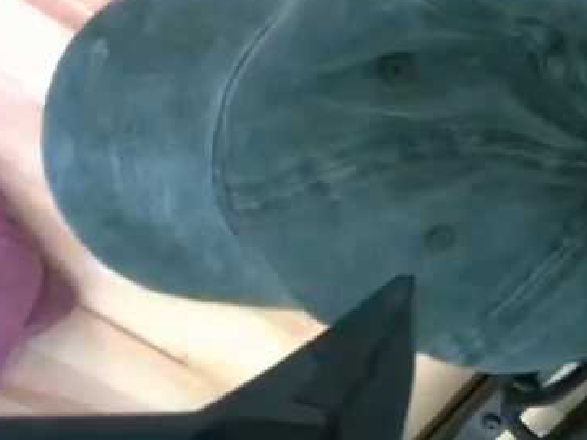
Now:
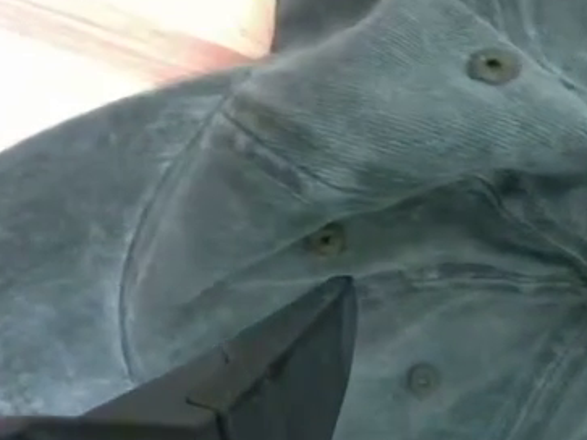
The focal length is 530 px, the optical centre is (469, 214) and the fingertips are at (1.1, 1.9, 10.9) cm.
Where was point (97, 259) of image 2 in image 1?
[216, 63]
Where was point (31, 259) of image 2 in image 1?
[167, 50]
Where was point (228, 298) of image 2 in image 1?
[305, 105]
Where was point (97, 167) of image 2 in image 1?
out of view
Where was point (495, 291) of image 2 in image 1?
[521, 166]
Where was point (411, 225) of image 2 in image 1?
[467, 71]
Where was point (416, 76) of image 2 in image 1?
out of view
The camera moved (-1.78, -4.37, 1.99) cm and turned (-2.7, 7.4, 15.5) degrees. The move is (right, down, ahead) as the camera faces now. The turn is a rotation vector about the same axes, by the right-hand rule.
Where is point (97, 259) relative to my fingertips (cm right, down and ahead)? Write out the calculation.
In image 1: (216, 63)
Lens distortion: small
Corrected for the turn = (216, 63) rotated by (2.7, -7.4, -15.5) degrees = (84, 113)
Parallax in y = 113 − 259 = -146 px
Pixels from centre = 113 − 214 = -101 px
Depth = (focal length × move down − pixels from centre × move ahead) / parallax = (530 × (-4.37) − (-101) × 1.99) / (-146) = (-2316.1 − (-200.99)) / (-146) = -2115.11 / (-146) = 14.5 cm
Right of the camera = (x − centre x) × depth / focal length = (97 − 469) × 14.5 / 530 = -10.2 cm
Down from the camera = (y − centre y) × depth / focal length = (259 − 214) × 14.5 / 530 = 1.2 cm
Offset = (right, down, depth) − fingertips = (-10.2, 1.2, 14.5) − (1.1, 1.9, 10.9) = (-11.3, -0.7, 3.6) cm
Between the fingers? no
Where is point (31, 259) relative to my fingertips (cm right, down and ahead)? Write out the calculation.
In image 1: (167, 50)
Lens distortion: small
Corrected for the turn = (167, 50) rotated by (2.7, -7.4, -15.5) degrees = (23, 112)
Parallax in y = 112 − 259 = -147 px
Pixels from centre = 112 − 214 = -102 px
Depth = (focal length × move down − pixels from centre × move ahead) / parallax = (530 × (-4.37) − (-102) × 1.99) / (-147) = (-2316.1 − (-202.98)) / (-147) = -2113.12 / (-147) = 14.4 cm
Right of the camera ≈ -12.1 cm
Down from the camera ≈ 1.2 cm
Offset = (right, down, depth) − fingertips = (-12.1, 1.2, 14.4) − (1.1, 1.9, 10.9) = (-13.2, -0.7, 3.5) cm
Between the fingers? no
